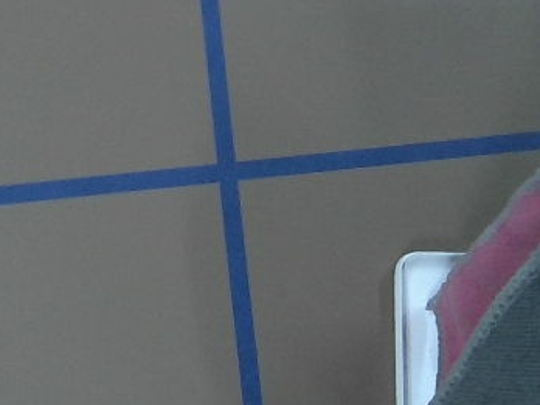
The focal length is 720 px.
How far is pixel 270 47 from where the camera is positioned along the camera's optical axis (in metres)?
0.39

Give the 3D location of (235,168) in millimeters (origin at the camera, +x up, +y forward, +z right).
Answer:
(18, 383, -19)

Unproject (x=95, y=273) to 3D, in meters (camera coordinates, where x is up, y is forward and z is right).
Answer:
(-0.037, 0.367, -0.090)

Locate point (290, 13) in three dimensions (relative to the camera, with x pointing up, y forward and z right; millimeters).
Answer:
(104, 396, 12)

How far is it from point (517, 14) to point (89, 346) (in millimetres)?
294

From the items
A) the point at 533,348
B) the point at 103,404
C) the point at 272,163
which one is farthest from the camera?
the point at 272,163

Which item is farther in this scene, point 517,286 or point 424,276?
point 424,276

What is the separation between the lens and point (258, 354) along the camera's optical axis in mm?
376

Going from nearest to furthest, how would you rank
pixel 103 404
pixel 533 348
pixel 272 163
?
1. pixel 533 348
2. pixel 103 404
3. pixel 272 163

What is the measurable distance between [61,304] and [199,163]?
0.10 m

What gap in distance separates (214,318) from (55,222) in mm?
96

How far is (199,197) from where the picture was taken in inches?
14.91

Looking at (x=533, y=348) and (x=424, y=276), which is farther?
(x=424, y=276)

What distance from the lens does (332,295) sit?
38.4 cm

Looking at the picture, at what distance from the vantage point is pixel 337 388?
0.38 meters

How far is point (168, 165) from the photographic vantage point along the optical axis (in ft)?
1.24

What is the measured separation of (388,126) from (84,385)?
20.9 centimetres

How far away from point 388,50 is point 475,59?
4.8cm

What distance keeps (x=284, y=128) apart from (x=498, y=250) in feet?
0.44

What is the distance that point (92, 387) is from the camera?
362 millimetres

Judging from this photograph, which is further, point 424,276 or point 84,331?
point 424,276

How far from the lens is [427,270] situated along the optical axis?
15.30 inches

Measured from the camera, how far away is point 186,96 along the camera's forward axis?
383 mm
